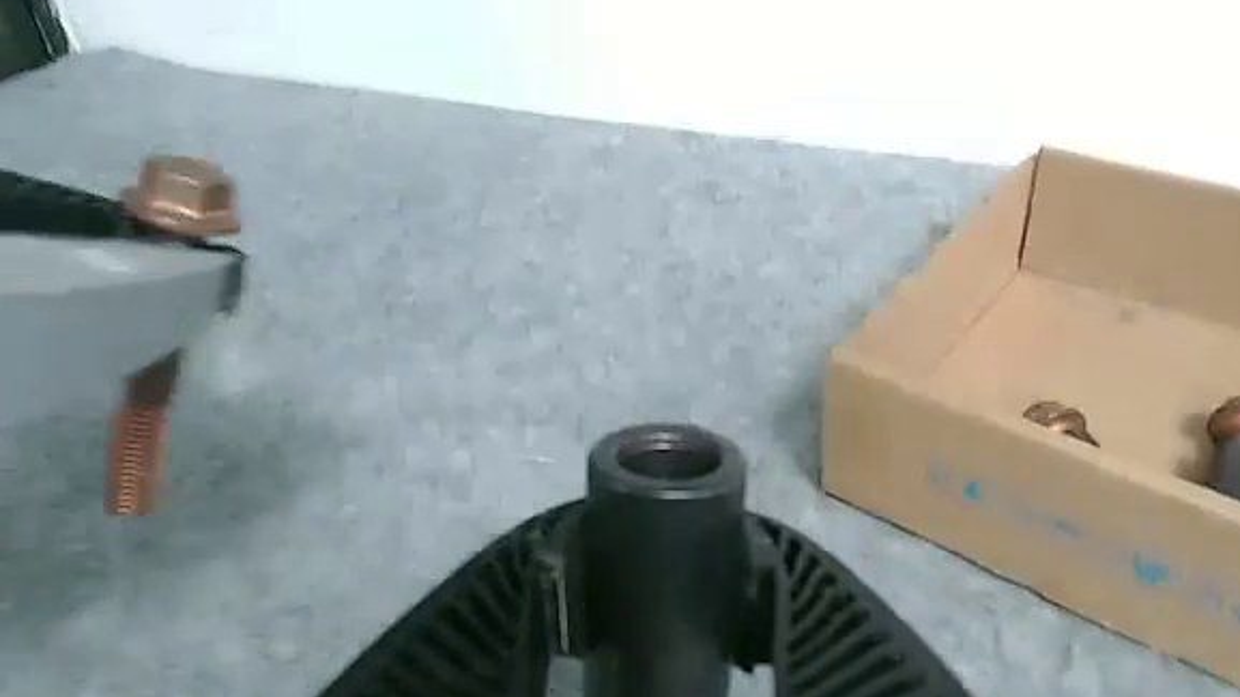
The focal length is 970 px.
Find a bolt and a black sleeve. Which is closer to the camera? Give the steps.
Bolt: pixel (175, 198), depth ≈ 17.9 cm
Black sleeve: pixel (665, 603), depth ≈ 11.2 cm
Comparison: 11.2 < 17.9
Answer: black sleeve
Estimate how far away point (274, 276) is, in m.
0.42
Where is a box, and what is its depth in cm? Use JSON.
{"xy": [1013, 482], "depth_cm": 24.2}
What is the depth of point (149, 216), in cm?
17.7
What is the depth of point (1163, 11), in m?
0.40
